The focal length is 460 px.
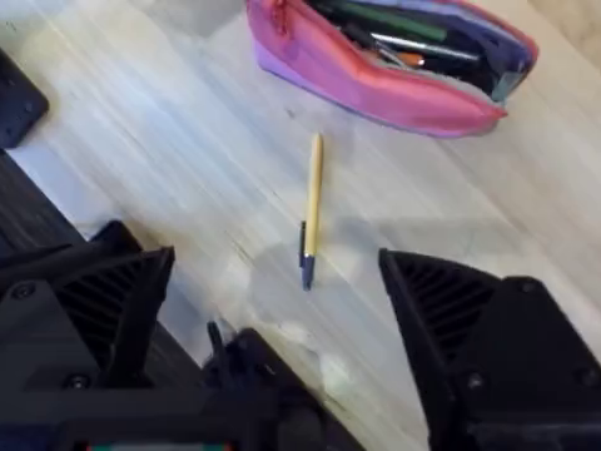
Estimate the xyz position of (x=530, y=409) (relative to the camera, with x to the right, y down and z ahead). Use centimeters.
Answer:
(5.7, 4.6, 11.9)

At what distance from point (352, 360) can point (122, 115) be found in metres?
0.330

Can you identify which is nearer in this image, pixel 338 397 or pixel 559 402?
pixel 559 402

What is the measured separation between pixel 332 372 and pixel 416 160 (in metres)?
0.216

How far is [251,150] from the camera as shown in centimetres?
43.7

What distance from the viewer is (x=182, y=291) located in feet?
1.493

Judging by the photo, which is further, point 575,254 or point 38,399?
point 575,254

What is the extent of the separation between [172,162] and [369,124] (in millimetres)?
194

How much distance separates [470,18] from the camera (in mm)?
327

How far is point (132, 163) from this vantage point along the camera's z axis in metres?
0.449

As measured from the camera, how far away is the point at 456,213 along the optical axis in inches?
16.72

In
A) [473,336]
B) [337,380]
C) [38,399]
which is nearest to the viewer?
[38,399]

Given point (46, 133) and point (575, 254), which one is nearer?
point (575, 254)

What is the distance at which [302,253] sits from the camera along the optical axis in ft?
1.437

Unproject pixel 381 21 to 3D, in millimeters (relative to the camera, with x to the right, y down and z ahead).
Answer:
(65, -166, 376)

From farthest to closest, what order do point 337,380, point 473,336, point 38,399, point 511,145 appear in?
point 337,380 → point 511,145 → point 473,336 → point 38,399

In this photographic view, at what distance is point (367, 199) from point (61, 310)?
0.316 meters

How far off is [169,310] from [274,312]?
0.353 feet

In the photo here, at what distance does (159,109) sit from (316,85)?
0.158m

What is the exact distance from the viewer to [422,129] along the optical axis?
1.281 feet

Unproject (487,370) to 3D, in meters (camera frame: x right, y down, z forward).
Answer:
(0.052, 0.040, 0.132)

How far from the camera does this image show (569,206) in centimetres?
41.6

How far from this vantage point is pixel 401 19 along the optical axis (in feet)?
1.236
